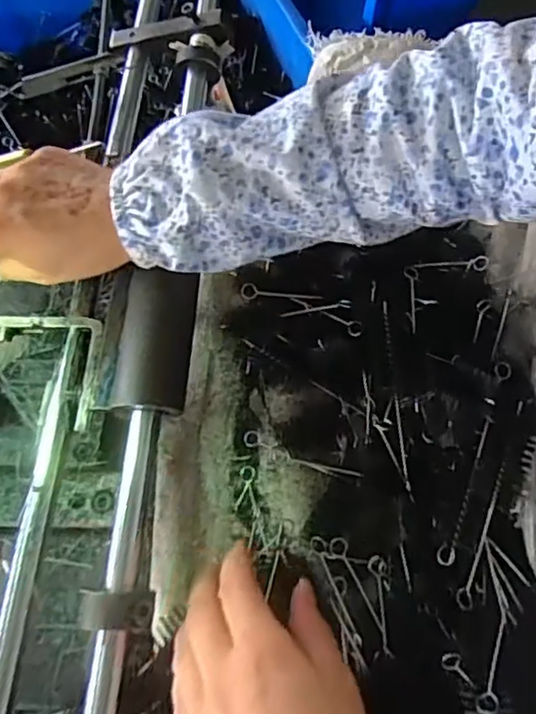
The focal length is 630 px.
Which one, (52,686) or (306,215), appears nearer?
(306,215)

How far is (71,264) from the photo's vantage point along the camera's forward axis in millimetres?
360

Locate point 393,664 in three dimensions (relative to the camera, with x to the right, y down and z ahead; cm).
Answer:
(7.2, 16.2, 38.8)

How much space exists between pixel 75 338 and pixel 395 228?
200mm

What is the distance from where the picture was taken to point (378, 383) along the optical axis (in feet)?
1.351

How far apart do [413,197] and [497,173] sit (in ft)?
0.153

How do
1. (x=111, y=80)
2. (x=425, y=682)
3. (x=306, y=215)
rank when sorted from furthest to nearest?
(x=111, y=80) → (x=425, y=682) → (x=306, y=215)

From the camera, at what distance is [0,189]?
0.345 m

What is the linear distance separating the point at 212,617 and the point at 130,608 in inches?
1.66

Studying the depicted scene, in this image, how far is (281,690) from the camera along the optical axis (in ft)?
0.916

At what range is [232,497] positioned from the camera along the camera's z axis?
18.25 inches

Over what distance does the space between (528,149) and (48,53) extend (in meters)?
0.748

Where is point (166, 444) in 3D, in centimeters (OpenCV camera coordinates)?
(-6.5, 5.2, 45.6)

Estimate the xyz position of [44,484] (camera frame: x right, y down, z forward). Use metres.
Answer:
(-0.116, 0.061, 0.374)

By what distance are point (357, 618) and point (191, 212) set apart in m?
0.255

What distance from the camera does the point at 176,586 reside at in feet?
1.408

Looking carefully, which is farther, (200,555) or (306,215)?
(200,555)

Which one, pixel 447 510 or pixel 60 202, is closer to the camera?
pixel 60 202

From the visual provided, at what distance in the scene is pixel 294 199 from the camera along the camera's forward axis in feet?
1.051

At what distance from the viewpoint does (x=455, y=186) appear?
0.310 metres

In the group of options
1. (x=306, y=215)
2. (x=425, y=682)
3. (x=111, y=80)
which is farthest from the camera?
(x=111, y=80)

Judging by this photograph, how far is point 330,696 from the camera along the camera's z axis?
28.2cm

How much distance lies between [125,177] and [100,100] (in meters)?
0.142
